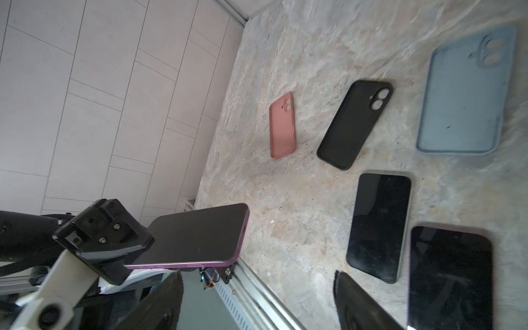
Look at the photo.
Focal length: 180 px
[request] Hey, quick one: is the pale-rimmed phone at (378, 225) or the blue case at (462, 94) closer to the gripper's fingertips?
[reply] pale-rimmed phone
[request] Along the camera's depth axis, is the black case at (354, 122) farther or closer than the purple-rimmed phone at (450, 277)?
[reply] farther
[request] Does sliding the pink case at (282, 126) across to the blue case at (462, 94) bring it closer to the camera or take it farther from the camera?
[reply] closer
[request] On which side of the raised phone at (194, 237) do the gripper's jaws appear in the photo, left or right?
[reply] right
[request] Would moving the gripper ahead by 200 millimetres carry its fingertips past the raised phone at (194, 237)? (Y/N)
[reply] Y
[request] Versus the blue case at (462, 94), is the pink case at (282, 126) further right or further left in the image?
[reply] left
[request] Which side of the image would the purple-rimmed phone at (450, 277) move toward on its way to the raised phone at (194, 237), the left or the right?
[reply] left
